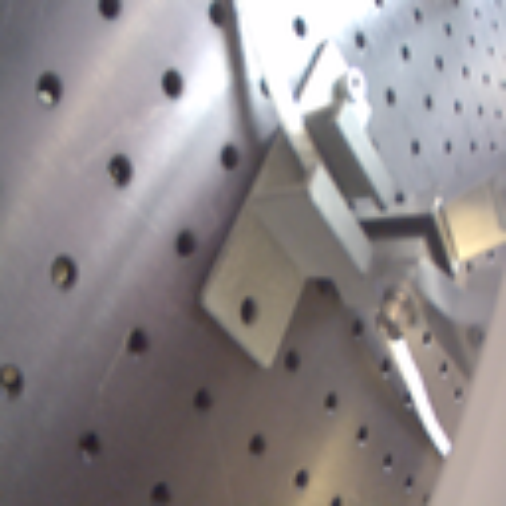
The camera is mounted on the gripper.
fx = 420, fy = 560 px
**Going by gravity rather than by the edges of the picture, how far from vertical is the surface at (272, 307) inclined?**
approx. 88°

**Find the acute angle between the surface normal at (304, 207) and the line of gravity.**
approx. 88°

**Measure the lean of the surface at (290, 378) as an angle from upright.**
approx. 90°

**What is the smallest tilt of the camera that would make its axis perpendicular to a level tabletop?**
approx. 36°

